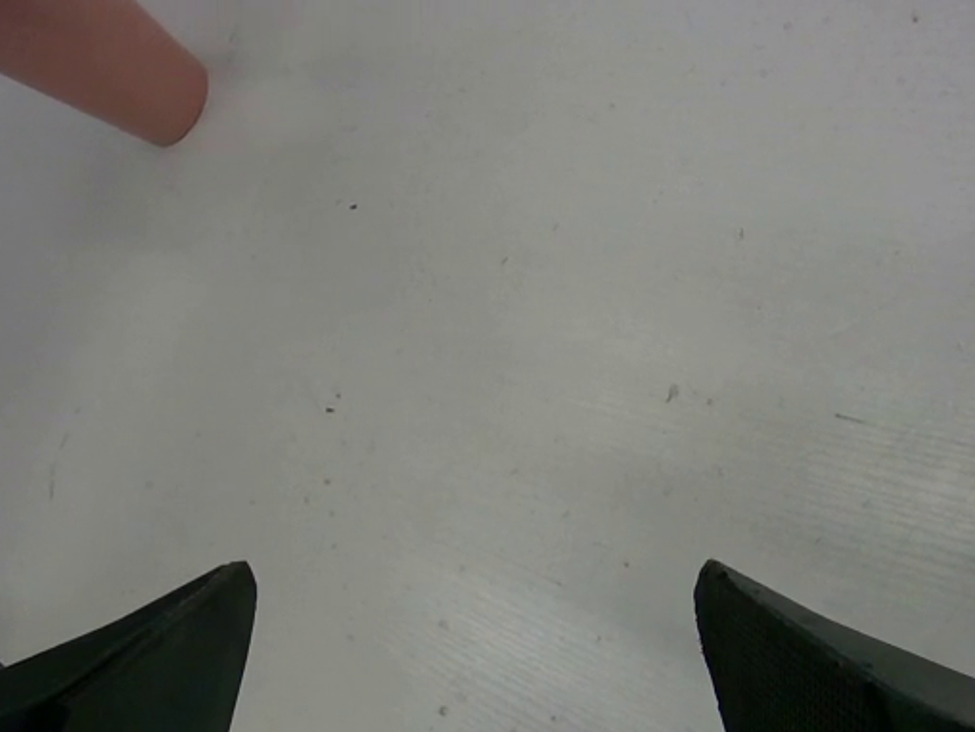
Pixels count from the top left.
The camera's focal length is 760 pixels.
<question>What left-right shift would put the TCP in line with the salmon-pink tumbler seen at <98, 56>?</question>
<answer>left by 0.204 m</answer>
<question>How much approach distance remains between the fingertips and the salmon-pink tumbler seen at <98, 56>?</question>
<answer>0.348 m</answer>
